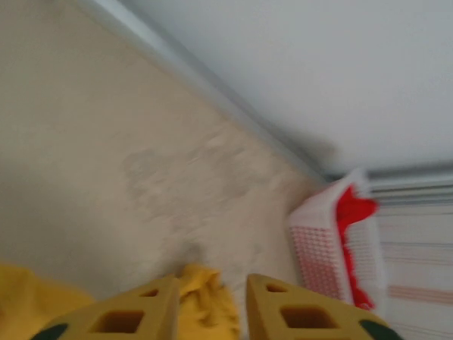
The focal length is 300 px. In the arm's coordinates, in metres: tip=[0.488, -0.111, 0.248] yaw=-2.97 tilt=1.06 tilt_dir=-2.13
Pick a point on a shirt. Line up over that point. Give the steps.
Shirt: at (198, 284)
Where the gripper would land: (2, 268)
Gap right in the image ≈ 0.199 m
Gap up in the image ≈ -0.022 m
Image right, in the arm's axes = (cos(yaw), sin(yaw)) = (cos(-2.97), sin(-2.97)) = (-0.985, -0.171)
Image up, in the arm's axes = (-sin(yaw), cos(yaw)) = (0.171, -0.985)
Move = gap right × image right + gap up × image up = 0.199 × (-0.985, -0.171) + (-0.022) × (0.171, -0.985) = (-0.200, -0.012) m
Target = tip + move = (0.488, -0.111) + (-0.200, -0.012) = (0.288, -0.123) m
Distance to move = √((-0.200)² + (-0.012)²) = 0.200 m
Lined up already (within 0.02 m)? 0.200 ≥ 0.02, so no
